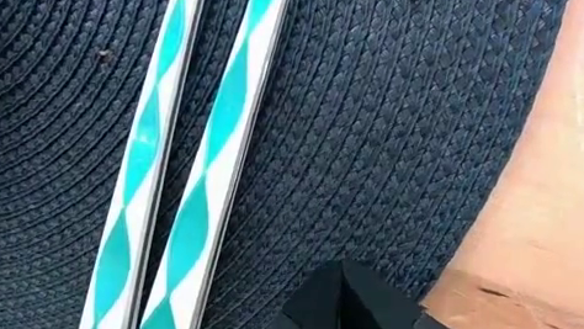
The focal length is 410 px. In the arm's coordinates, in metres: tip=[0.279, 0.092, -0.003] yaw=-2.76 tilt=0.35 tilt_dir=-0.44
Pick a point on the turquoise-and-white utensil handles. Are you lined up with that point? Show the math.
Turquoise-and-white utensil handles: at (184, 205)
Where the gripper would land: (348, 281)
Gap right in the picture: about -0.046 m
Gap up in the picture: about 0.020 m
Picture right, in the arm's axes = (cos(yaw), sin(yaw)) = (cos(-2.76), sin(-2.76)) = (-0.928, -0.372)
Picture up, in the arm's axes = (-sin(yaw), cos(yaw)) = (0.372, -0.928)
Move = gap right * picture right + gap up * picture up = -0.046 * (-0.928, -0.372) + 0.020 * (0.372, -0.928) = (0.050, -0.001) m
Target = tip + move = (0.279, 0.092) + (0.050, -0.001) = (0.329, 0.091) m
Length of the move = sqrt(0.050^2 + (-0.001)^2) = 0.050 m
Lined up (within 0.02 m)? 0.050 >= 0.02, so no
